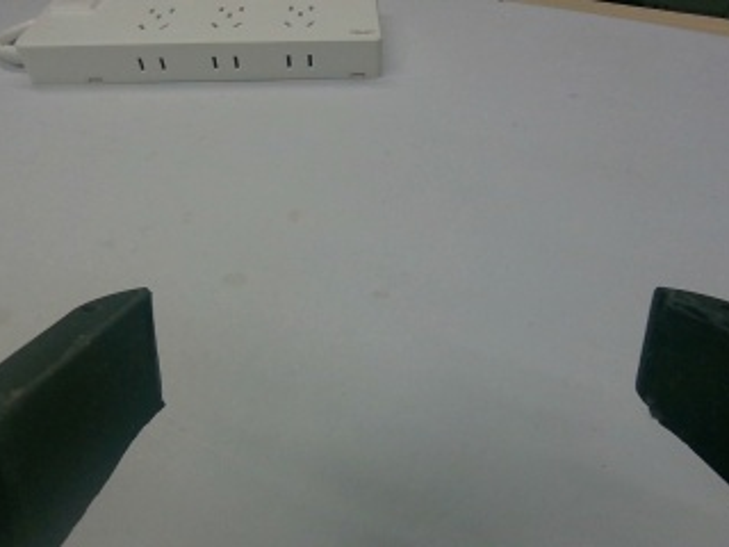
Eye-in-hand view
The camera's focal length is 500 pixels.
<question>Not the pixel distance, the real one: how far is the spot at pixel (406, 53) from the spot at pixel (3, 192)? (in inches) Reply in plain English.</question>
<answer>The distance is about 9.7 inches.</answer>
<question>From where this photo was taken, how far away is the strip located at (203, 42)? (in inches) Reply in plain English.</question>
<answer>It's 11.1 inches away.</answer>
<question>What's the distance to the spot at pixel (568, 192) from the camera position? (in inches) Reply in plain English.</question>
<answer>Looks like 9.3 inches.</answer>
